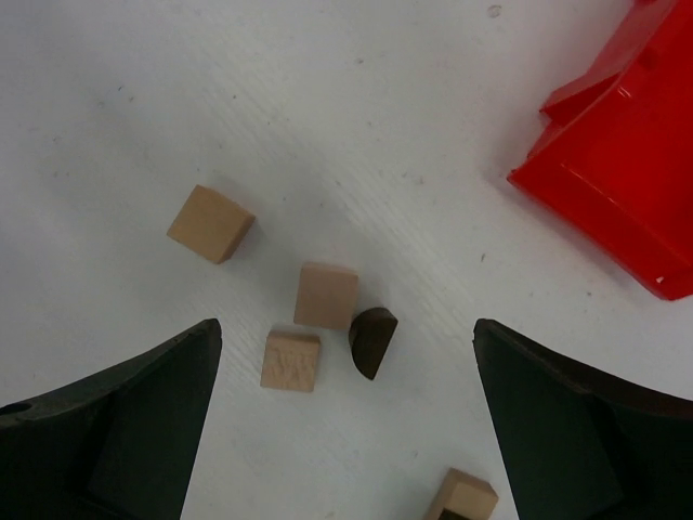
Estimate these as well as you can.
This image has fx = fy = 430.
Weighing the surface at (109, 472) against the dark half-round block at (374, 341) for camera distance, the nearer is the surface at (109, 472).
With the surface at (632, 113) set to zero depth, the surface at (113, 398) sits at -0.155 meters.
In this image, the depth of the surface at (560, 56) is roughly 0.236 meters.
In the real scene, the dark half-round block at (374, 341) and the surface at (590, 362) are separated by 0.143 meters, point to point.
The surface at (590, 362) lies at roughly 0.262 meters from the camera.
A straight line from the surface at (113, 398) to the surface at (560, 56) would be 0.265 meters long.
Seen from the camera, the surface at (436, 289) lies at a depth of 0.248 meters.
